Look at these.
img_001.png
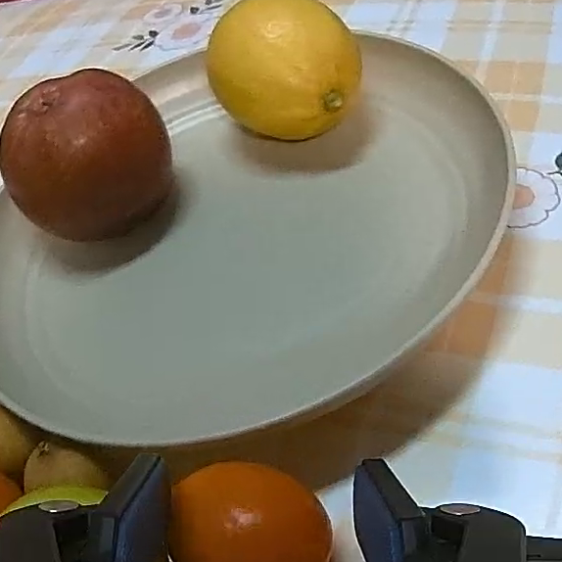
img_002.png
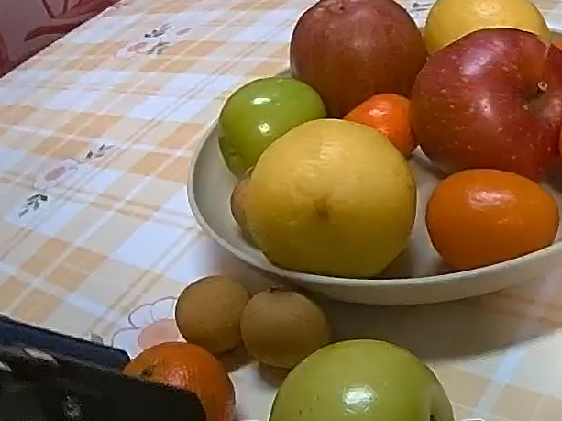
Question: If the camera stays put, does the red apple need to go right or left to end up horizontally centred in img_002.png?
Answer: left

